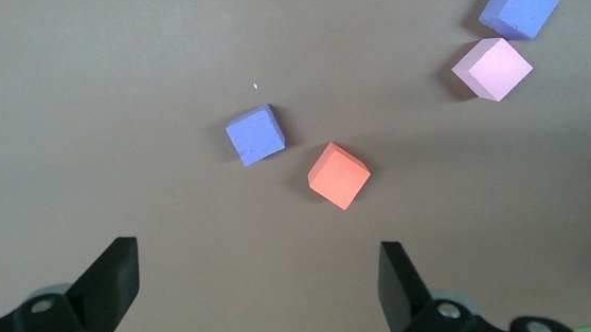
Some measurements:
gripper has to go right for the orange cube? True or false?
True.
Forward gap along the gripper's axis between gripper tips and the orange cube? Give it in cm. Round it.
39 cm.
